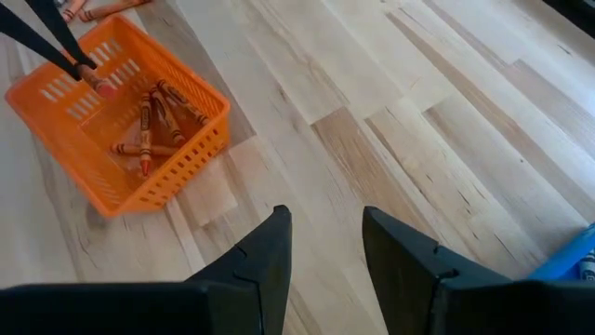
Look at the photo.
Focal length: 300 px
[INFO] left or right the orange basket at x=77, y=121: left
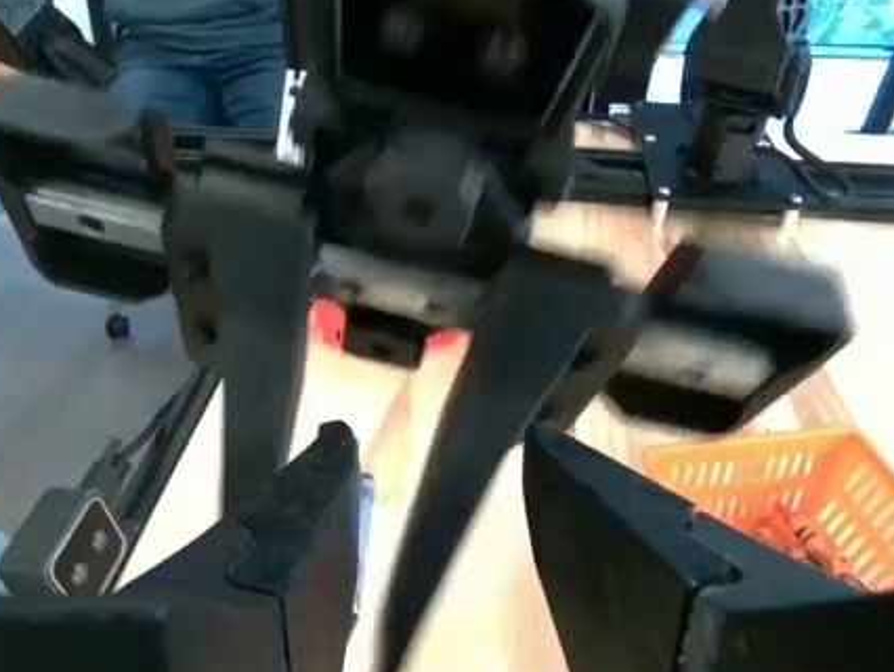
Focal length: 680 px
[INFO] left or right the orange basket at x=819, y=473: right
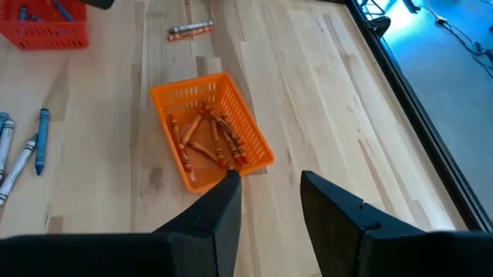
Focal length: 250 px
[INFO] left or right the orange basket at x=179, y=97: left
